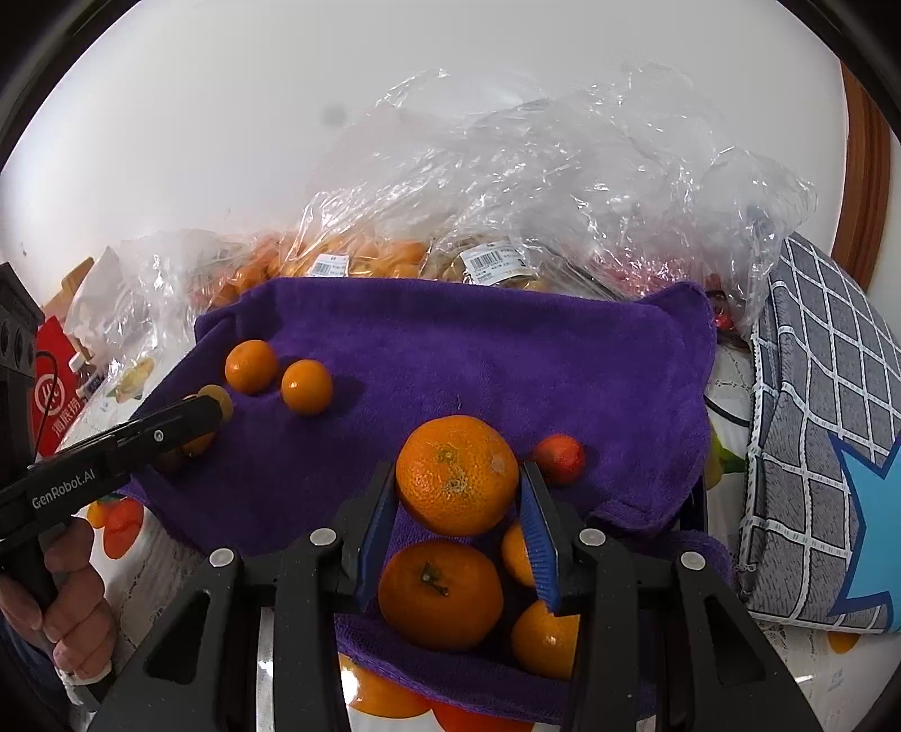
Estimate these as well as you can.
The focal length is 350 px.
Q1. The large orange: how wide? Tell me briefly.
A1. 3.9 centimeters or so.

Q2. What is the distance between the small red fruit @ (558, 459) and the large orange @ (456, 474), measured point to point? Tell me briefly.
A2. Somewhere around 6.1 centimeters.

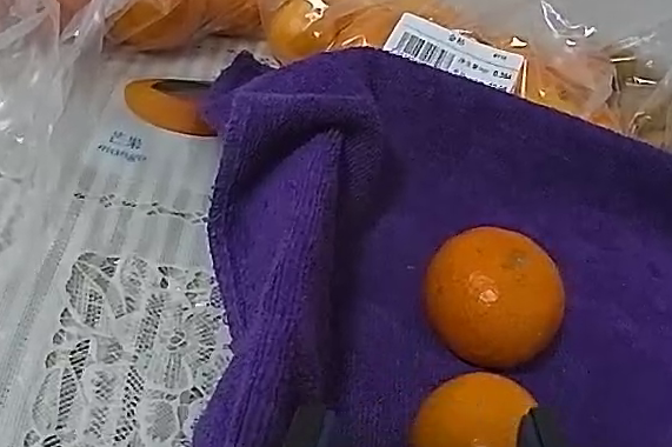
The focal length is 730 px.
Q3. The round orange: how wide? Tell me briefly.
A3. 4.1 centimeters or so.

